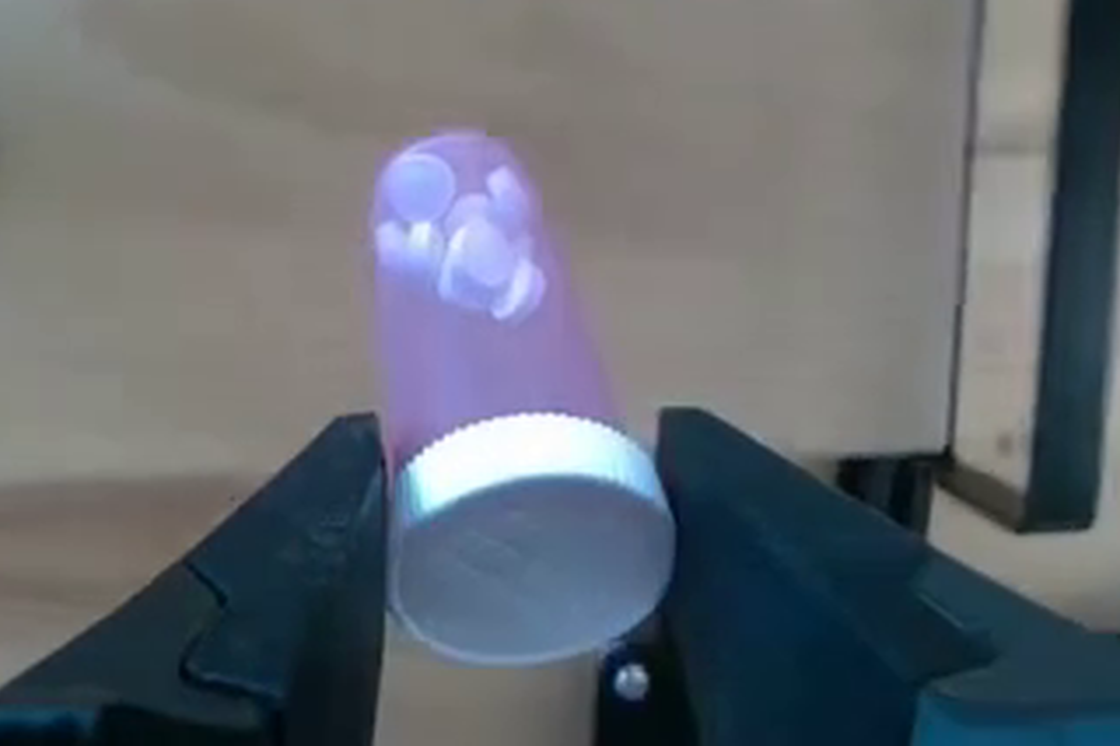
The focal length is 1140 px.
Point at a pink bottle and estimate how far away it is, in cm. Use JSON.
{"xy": [530, 527], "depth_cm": 9.3}
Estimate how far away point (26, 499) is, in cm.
32.7
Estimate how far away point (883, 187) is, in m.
0.187
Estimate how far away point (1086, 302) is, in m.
0.157
